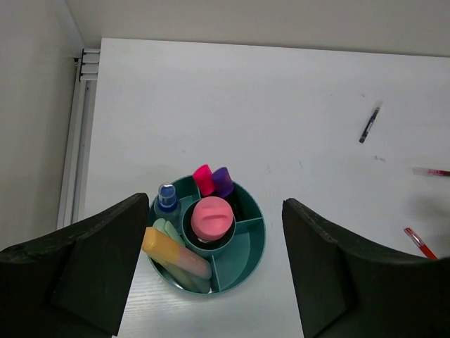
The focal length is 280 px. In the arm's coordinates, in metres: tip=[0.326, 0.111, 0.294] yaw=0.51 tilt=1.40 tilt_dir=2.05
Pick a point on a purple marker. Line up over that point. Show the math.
Purple marker: pixel (222, 181)
Where the gripper would land: (195, 264)
Offset right in the picture: about 0.027 m
Offset up in the picture: about 0.099 m
Picture right, in the arm's axes = (cos(yaw), sin(yaw)) = (cos(0.51), sin(0.51)) = (0.873, 0.488)
Picture up, in the arm's axes = (-sin(yaw), cos(yaw)) = (-0.488, 0.873)
Move = offset right * picture right + offset up * picture up = 0.027 * (0.873, 0.488) + 0.099 * (-0.488, 0.873) = (-0.025, 0.100) m
Target = tip + move = (0.326, 0.111) + (-0.025, 0.100) = (0.301, 0.211) m
Distance to move = sqrt((-0.025)^2 + 0.100^2) = 0.103 m
Lined up to begin with (within 0.02 m)? 0.103 >= 0.02, so no
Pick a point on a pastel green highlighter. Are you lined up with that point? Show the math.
Pastel green highlighter: pixel (194, 284)
Where the gripper would land: (195, 264)
Offset right in the picture: about 0.001 m
Offset up in the picture: about -0.017 m
Picture right, in the arm's axes = (cos(yaw), sin(yaw)) = (cos(0.51), sin(0.51)) = (0.873, 0.488)
Picture up, in the arm's axes = (-sin(yaw), cos(yaw)) = (-0.488, 0.873)
Move = offset right * picture right + offset up * picture up = 0.001 * (0.873, 0.488) + (-0.017) * (-0.488, 0.873) = (0.009, -0.014) m
Target = tip + move = (0.326, 0.111) + (0.009, -0.014) = (0.335, 0.097) m
Distance to move = sqrt(0.009^2 + (-0.014)^2) = 0.017 m
Lined up (within 0.02 m)? 0.017 < 0.02, so yes
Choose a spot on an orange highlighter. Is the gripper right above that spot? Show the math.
Orange highlighter: pixel (158, 246)
Where the gripper would land: (195, 264)
Offset right in the picture: about -0.037 m
Offset up in the picture: about 0.004 m
Picture right, in the arm's axes = (cos(yaw), sin(yaw)) = (cos(0.51), sin(0.51)) = (0.873, 0.488)
Picture up, in the arm's axes = (-sin(yaw), cos(yaw)) = (-0.488, 0.873)
Move = offset right * picture right + offset up * picture up = -0.037 * (0.873, 0.488) + 0.004 * (-0.488, 0.873) = (-0.034, -0.015) m
Target = tip + move = (0.326, 0.111) + (-0.034, -0.015) = (0.292, 0.096) m
Distance to move = sqrt((-0.034)^2 + (-0.015)^2) = 0.037 m
Lined up (within 0.02 m)? 0.037 >= 0.02, so no
